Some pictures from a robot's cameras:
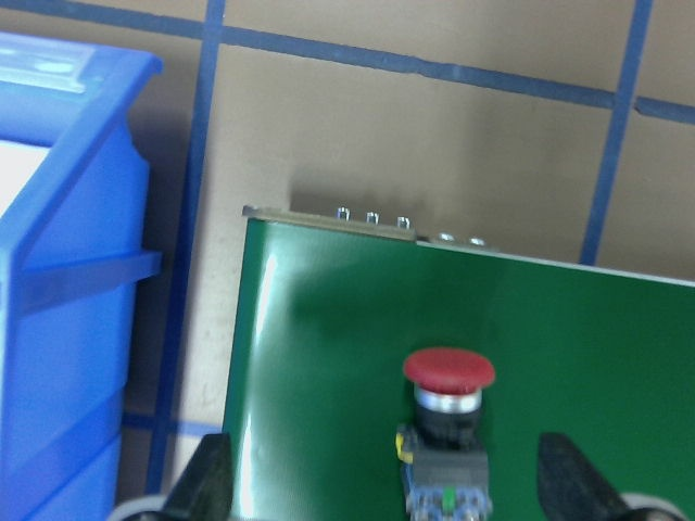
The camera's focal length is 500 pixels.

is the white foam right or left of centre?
left
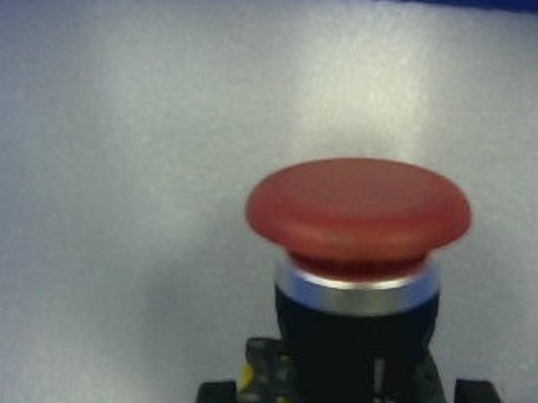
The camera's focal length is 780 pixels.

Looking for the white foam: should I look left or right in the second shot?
left
